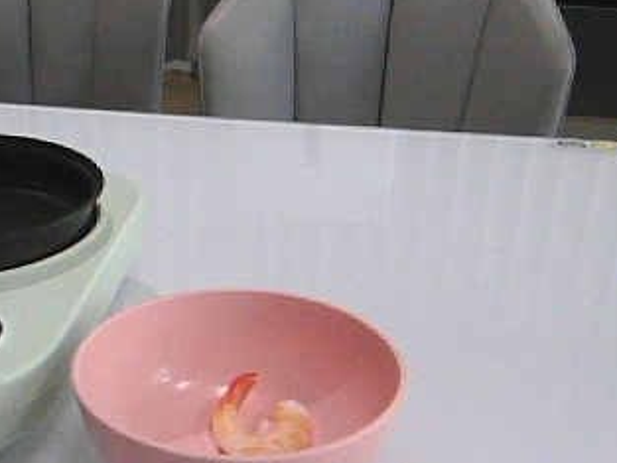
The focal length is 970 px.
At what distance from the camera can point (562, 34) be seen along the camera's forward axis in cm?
121.0

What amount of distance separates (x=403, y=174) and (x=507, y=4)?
0.554 meters

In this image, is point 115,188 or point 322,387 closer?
point 322,387

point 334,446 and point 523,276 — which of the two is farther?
point 523,276

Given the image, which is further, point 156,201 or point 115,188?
point 156,201

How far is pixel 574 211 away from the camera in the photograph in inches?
28.74

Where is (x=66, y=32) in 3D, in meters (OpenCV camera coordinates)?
(-0.436, -0.357, 1.752)

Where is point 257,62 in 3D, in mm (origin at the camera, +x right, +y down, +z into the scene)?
(-68, -223, 1291)

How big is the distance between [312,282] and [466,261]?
4.35 inches

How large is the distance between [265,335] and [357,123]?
944 millimetres

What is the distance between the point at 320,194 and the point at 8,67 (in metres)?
1.195

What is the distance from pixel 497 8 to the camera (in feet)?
4.172

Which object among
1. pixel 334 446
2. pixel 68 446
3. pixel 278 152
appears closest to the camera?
pixel 334 446

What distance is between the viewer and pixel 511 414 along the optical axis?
1.543 feet

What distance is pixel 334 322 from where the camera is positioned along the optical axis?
43.2cm

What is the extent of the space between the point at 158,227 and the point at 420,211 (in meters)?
0.193

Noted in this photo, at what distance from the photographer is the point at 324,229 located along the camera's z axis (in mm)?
671

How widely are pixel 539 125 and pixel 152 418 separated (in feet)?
2.959

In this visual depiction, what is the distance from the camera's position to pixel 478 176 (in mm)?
793

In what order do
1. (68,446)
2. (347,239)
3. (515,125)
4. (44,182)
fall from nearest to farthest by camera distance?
(68,446)
(44,182)
(347,239)
(515,125)

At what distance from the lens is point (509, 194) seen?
758 millimetres

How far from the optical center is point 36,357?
37.9cm

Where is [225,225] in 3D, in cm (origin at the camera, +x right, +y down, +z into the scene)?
(-5.7, -0.4, 66.8)
